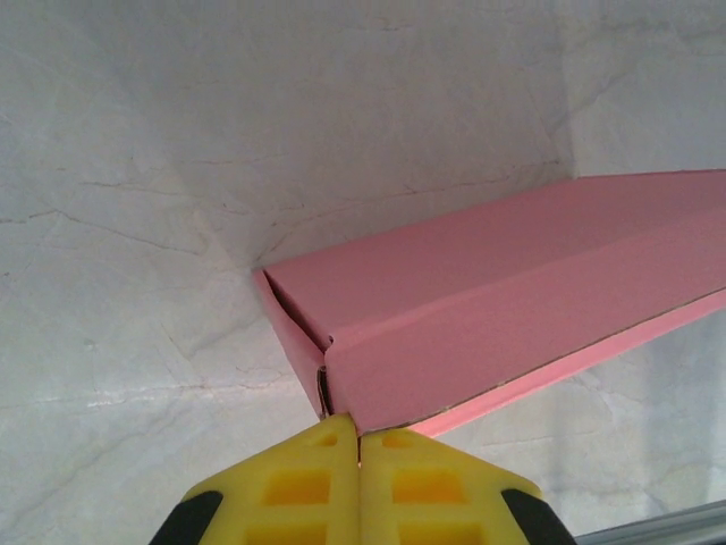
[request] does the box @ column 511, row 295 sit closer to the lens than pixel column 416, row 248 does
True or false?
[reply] true
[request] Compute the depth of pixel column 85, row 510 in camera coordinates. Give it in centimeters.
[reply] Looks like 21.6 centimeters.
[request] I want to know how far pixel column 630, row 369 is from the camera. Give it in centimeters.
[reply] Looks like 32.7 centimeters.
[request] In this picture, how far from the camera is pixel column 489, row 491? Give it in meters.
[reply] Roughly 0.063 meters from the viewpoint.
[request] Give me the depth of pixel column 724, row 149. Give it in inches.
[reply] Roughly 12.2 inches from the viewpoint.
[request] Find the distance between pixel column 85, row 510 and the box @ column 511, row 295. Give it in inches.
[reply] My estimate is 8.9 inches.
